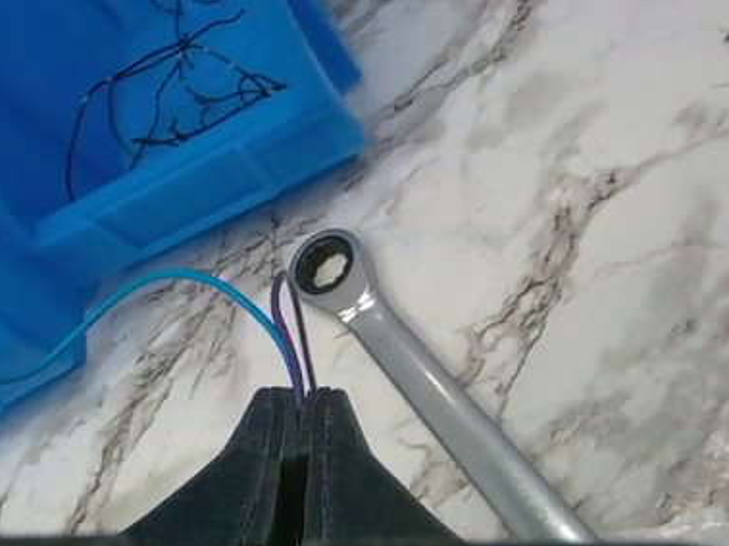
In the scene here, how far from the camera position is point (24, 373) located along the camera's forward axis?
306 millimetres

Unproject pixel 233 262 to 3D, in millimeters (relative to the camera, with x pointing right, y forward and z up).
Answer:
(-58, 331, 4)

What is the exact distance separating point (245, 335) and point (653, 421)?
0.526 ft

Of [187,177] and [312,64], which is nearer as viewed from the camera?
[312,64]

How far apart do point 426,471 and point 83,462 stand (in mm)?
158

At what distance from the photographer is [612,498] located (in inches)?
8.65

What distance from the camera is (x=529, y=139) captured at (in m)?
0.292

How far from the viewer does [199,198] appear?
30.3cm

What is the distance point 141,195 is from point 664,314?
195 mm

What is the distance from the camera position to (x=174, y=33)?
16.88 inches

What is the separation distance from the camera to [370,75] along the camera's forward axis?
34.6 cm

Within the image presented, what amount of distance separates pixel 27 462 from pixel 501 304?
22.4cm

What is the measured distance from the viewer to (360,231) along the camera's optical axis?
0.307 meters

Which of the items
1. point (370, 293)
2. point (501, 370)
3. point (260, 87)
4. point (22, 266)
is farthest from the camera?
point (260, 87)

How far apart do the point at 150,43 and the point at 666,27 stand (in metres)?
0.280

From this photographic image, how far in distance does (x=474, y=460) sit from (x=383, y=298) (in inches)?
2.79

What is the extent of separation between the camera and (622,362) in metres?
0.237

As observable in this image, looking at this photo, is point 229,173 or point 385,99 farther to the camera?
point 385,99

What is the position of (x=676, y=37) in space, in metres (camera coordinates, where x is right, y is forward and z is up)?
(0.114, 0.284, 0.086)

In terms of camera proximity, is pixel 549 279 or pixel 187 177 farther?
pixel 187 177

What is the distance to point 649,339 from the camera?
0.237 m

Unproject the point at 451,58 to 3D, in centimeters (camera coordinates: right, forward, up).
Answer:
(3.7, 32.9, 9.1)

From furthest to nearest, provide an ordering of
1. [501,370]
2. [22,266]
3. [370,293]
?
[22,266], [370,293], [501,370]
